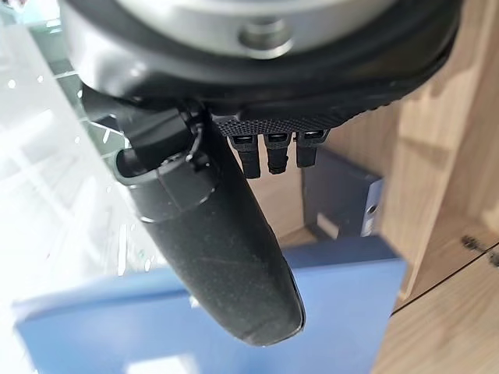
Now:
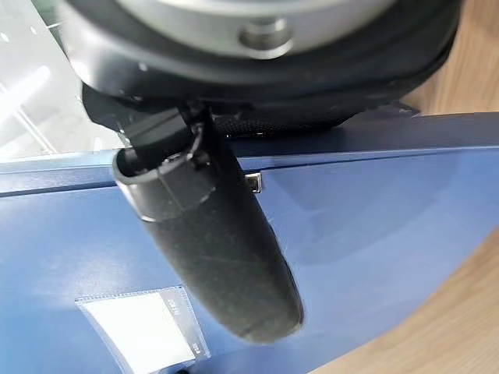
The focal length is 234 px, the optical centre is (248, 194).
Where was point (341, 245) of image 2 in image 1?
[305, 302]
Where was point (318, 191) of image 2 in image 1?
hidden
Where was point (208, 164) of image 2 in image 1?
on the gripper
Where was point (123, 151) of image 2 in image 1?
on the gripper
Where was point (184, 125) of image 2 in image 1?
on the gripper
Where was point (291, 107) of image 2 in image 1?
on the gripper
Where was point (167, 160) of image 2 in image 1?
on the gripper
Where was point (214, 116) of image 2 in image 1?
on the gripper
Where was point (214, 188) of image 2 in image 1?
on the gripper
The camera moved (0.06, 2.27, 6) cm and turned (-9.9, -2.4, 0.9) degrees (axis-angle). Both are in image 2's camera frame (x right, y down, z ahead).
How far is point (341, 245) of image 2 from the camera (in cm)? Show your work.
Match in image 1: (305, 302)
Lens distortion: small
With the camera's turn undone = (305, 302) rotated by (9.9, 2.4, -0.9) degrees = (313, 256)
Shift in x = 313 − 341 = -28 px
Pixels from centre = 313 − 248 = 65 px
Depth = (focal length × move right − pixels from centre × move ahead) / shift = (234 × 0.06 − 65 × 6) / (-28) = (14.04 − 390) / (-28) = -375.96 / (-28) = 13.4 cm
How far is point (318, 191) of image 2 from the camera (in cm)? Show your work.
Match in image 1: hidden, so can't triangulate
Estimated depth ≈ 11.1 cm
